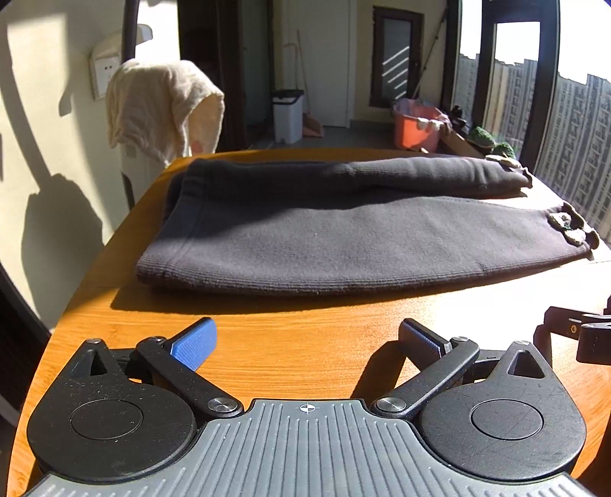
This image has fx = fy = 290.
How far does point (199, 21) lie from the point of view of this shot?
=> 1194mm from the camera.
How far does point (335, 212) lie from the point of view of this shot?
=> 246mm from the camera.
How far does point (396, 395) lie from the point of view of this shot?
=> 67mm from the camera.
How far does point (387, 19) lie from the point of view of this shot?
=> 1771mm from the camera.
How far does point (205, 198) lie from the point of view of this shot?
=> 244mm from the camera.
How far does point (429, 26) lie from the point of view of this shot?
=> 1728mm from the camera.
